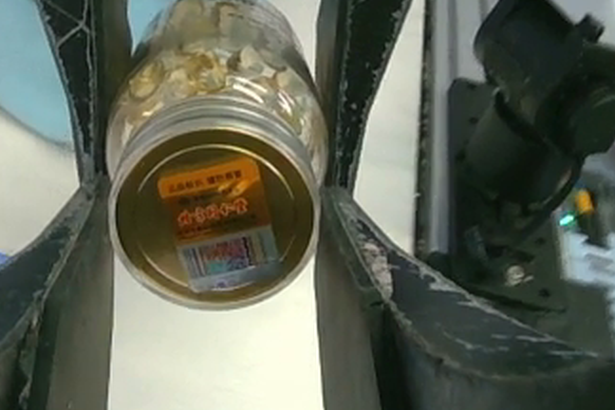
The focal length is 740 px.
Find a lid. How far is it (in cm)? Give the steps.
Location: (211, 209)
Edges: (111, 207), (316, 207)
Apparent size = 316 - 111 = 205 px
Physical size ≈ 3.7 cm
Depth = focal length * physical size / apparent size = 740 * 3.7 / 205 = 13.4 cm
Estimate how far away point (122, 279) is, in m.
0.09
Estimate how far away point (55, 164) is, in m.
0.45
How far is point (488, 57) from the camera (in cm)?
43.3
